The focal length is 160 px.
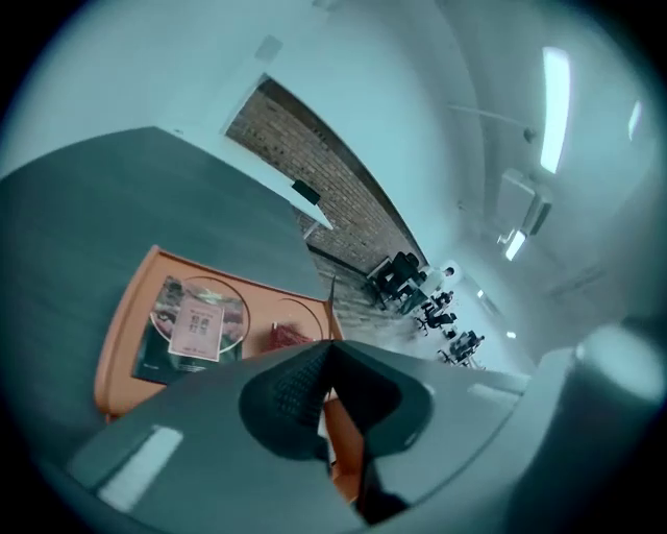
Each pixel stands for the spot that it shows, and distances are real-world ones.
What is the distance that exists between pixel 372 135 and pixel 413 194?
46.20 inches

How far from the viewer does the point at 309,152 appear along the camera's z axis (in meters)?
1.441

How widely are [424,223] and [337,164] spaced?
6.916ft

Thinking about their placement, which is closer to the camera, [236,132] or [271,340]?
[271,340]

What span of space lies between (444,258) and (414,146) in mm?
3720

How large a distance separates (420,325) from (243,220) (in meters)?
4.995

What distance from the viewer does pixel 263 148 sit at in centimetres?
124.9

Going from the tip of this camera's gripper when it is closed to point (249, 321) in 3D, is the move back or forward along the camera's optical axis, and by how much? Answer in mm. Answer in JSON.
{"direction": "forward", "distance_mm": 36}

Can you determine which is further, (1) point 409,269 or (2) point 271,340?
(1) point 409,269

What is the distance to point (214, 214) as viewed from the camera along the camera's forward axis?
313 millimetres

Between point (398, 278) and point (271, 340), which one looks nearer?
point (271, 340)

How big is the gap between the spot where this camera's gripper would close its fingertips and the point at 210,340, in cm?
10.5

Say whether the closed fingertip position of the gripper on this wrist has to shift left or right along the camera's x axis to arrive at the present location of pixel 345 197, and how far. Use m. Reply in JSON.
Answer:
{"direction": "right", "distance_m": 0.194}

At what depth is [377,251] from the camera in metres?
3.045

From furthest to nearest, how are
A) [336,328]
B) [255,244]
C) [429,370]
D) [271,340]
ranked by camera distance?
[255,244] → [336,328] → [271,340] → [429,370]

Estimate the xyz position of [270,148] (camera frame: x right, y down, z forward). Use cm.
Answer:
(-58.1, -114.5, 127.4)

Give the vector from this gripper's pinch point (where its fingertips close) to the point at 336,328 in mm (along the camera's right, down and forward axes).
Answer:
(1, 39, 115)

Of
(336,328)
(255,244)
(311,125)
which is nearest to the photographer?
(336,328)

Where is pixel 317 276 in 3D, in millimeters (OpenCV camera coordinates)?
(-38, 33, 465)

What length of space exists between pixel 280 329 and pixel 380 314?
2.765 meters

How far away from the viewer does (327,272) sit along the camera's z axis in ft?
7.594

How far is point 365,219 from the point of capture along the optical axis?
7.745 feet

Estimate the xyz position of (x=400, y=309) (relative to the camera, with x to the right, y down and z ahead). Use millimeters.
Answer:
(1644, 1011, 3427)

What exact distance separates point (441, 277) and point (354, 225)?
2241 mm

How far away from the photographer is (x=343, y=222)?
2253mm

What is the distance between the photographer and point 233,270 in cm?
25.9

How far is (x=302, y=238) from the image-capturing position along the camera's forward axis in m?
0.590
